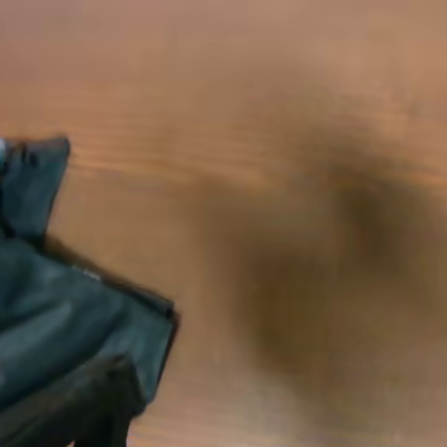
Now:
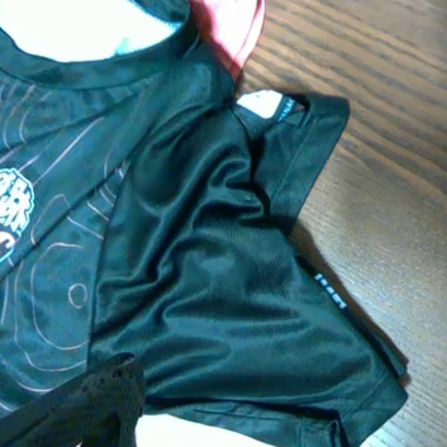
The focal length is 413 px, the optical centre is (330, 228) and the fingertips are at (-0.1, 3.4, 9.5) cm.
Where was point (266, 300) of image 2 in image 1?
[26, 305]
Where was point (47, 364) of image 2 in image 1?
out of view
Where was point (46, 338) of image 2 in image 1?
out of view
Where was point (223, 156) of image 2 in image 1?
out of view
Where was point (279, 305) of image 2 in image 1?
[38, 303]
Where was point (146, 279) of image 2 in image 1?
out of view
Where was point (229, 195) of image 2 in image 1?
out of view
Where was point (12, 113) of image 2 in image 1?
out of view
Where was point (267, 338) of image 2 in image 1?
[36, 336]
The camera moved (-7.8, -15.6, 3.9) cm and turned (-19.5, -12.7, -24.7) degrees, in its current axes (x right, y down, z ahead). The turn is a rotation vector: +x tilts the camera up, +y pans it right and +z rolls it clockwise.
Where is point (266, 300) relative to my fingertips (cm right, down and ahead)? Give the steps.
Match in image 1: (26, 305)
Lens distortion: small
Corrected for the turn = (26, 305) rotated by (19.5, 12.7, 24.7) degrees = (163, 61)
Shift in y = 61 - 300 = -239 px
Pixels from centre = 61 - 228 = -167 px
Depth = (focal length * move down - pixels from centre * move ahead) / shift = (413 * (-15.6) - (-167) * 3.9) / (-239) = (-6442.8 - (-651.3)) / (-239) = -5791.5 / (-239) = 24.2 cm
Right of the camera = (x - centre x) * depth / focal length = (266 - 330) * 24.2 / 413 = -3.8 cm
Down from the camera = (y - centre y) * depth / focal length = (300 - 228) * 24.2 / 413 = 4.2 cm
From the fingertips = (right, down, depth) - fingertips = (-3.8, 4.2, 24.2) - (-0.1, 3.4, 9.5) = (-3.7, 0.8, 14.7) cm
If I closed now, would that point be between the fingertips? no
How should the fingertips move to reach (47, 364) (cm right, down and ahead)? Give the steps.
Match in image 1: out of view, so can't triangulate
Estimated depth ≈ 24.7 cm
Right of the camera ≈ -17.2 cm
Down from the camera ≈ 8.2 cm
From the fingertips = (right, down, depth) - fingertips = (-17.2, 8.2, 24.7) - (-0.1, 3.4, 9.5) = (-17.1, 4.8, 15.2) cm
If I closed now, would that point be between the fingertips? no
